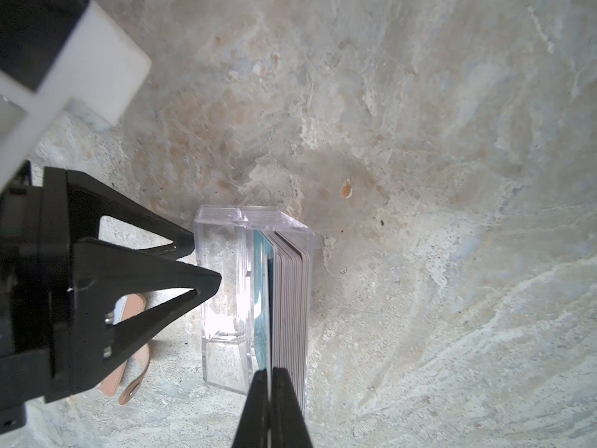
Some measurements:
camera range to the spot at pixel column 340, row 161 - 179 mm
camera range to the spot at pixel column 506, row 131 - 173 mm
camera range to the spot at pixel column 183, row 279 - 126 mm
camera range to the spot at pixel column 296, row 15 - 165 mm
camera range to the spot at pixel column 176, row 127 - 177 mm
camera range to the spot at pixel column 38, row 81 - 70 mm
